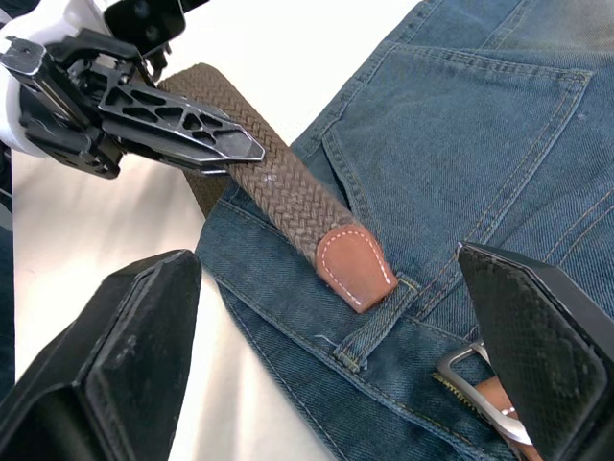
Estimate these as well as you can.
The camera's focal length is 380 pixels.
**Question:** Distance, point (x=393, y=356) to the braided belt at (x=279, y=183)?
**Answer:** approx. 3.8in

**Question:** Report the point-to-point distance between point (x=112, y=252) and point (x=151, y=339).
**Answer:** approx. 9.4in

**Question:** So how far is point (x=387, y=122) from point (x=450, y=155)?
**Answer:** approx. 2.2in

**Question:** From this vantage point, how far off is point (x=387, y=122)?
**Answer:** approx. 10.8in

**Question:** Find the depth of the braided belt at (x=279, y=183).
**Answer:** approx. 7.4in

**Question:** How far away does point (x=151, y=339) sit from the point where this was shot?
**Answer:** approx. 2.6in

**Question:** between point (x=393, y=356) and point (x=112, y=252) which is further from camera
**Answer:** point (x=112, y=252)

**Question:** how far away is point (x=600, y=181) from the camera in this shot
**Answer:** approx. 7.8in

